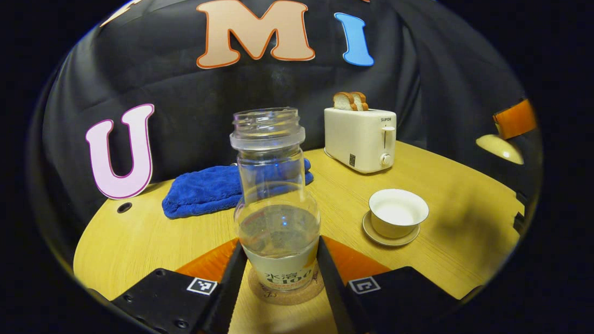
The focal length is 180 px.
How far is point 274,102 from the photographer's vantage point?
0.462 m

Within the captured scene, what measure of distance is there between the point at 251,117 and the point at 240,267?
11.1 centimetres

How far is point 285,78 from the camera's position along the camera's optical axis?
0.434 meters

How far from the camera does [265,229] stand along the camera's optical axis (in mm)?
93

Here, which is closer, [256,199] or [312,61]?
[256,199]

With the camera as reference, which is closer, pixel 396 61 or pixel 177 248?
pixel 177 248

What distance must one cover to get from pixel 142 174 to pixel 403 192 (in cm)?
58.5

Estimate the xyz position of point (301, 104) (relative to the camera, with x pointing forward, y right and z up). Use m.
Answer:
(0.495, 0.017, 0.215)

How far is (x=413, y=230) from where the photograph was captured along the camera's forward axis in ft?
0.606

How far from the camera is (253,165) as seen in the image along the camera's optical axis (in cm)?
8.1

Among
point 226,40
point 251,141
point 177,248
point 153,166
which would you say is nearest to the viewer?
point 251,141

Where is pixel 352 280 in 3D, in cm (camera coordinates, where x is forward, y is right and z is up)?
(6.8, 3.0, -6.6)

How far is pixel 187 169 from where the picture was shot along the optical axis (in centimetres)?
44.7

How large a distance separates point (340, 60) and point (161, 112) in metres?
0.582

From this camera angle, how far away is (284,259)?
9.4cm

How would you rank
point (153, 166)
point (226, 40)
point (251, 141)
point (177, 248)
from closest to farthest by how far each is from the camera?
1. point (251, 141)
2. point (177, 248)
3. point (226, 40)
4. point (153, 166)

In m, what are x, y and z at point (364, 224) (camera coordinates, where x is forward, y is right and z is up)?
(0.210, 0.092, -0.087)

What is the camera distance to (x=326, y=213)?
10.31 inches

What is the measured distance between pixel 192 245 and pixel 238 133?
9.08 inches

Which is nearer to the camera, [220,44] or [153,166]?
[220,44]

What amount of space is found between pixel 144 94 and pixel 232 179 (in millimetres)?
370

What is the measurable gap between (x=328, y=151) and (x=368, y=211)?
299 mm

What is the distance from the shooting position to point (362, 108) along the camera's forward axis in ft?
1.237
